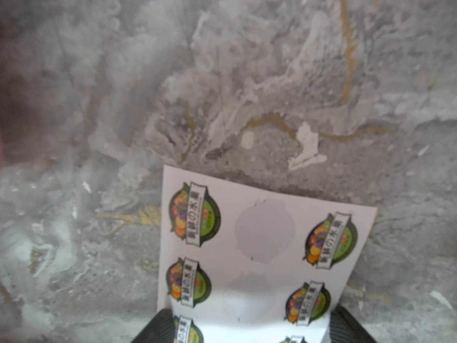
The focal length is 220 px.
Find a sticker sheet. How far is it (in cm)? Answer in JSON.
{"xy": [260, 252], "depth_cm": 8.5}
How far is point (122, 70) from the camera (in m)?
0.065
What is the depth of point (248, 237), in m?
0.083
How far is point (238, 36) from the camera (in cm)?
6.1
